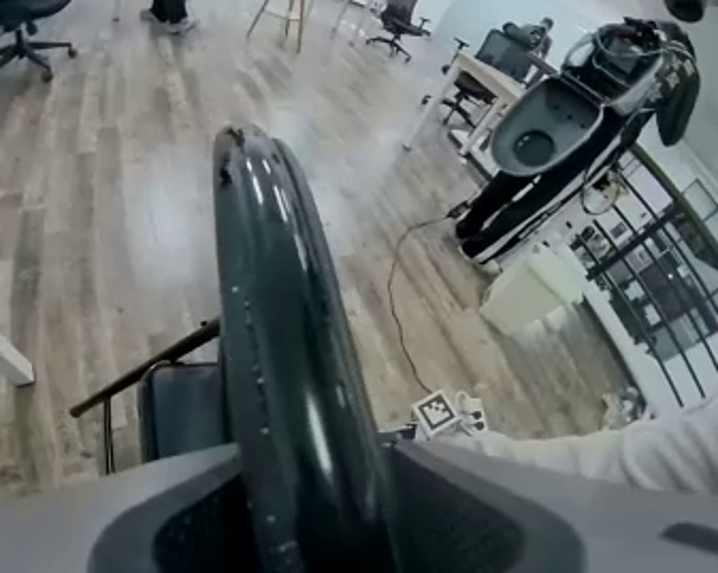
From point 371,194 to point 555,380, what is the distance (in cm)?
142.1

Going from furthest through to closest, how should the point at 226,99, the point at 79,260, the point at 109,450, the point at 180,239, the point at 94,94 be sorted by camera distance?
the point at 226,99 → the point at 94,94 → the point at 180,239 → the point at 79,260 → the point at 109,450

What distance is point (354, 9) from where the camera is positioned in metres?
4.491

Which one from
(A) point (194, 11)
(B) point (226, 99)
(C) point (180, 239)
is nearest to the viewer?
(C) point (180, 239)

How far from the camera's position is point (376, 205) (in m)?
1.704

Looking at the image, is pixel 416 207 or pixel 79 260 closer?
pixel 79 260

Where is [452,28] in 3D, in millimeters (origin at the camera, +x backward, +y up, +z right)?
(-5193, 4985, 1902)

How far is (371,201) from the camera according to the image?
170.4 cm

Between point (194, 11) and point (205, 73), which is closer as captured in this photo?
point (205, 73)

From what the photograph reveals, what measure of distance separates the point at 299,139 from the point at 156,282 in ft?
4.020

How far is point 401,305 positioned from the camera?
1.373m

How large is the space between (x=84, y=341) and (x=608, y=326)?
10.017ft

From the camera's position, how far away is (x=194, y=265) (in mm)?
1042

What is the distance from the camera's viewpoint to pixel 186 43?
1961mm

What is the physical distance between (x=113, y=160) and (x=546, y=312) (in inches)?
80.75

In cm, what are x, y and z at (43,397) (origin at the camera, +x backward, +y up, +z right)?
(-60.9, -30.3, -83.6)

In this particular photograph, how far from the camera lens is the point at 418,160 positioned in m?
2.259

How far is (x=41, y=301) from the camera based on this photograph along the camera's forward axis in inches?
28.39

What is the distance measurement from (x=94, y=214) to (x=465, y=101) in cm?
365.4

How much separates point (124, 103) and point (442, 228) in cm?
191.9

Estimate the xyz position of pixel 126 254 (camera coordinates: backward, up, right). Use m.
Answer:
(-0.938, 0.110, -0.790)

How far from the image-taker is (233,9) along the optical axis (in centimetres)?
288.0
